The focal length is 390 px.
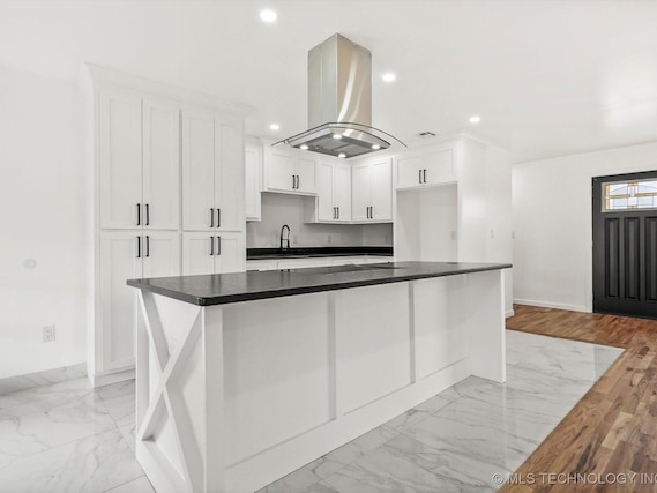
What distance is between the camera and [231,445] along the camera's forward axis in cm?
170

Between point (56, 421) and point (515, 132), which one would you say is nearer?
point (56, 421)

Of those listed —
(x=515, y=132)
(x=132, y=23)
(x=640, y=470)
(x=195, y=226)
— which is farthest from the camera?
(x=515, y=132)

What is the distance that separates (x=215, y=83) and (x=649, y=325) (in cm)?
589

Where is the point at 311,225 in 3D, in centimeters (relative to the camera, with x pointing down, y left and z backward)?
(-31, 26, -589)

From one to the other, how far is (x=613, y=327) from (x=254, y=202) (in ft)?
15.7

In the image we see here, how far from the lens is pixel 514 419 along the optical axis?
2.41 m

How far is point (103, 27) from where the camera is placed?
2431 millimetres

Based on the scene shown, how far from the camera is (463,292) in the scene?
10.3 ft

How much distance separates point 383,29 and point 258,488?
104 inches

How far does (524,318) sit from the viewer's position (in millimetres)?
5521

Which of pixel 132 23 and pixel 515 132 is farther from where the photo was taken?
pixel 515 132

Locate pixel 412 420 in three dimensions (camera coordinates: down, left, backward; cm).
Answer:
(108, -52, -242)

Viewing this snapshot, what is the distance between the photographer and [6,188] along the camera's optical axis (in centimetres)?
301

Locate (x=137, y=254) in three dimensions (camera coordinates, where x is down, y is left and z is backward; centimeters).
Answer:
(7, 154, -317)

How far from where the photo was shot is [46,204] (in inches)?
125

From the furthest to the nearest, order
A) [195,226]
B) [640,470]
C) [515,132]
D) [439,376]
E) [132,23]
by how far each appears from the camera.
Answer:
[515,132], [195,226], [439,376], [132,23], [640,470]

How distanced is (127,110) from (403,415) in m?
3.06

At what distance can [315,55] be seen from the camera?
2.66 m

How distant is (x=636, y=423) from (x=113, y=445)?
3074mm

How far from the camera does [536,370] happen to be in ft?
11.0

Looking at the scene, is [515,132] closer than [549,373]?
No

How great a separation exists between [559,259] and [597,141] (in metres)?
1.88
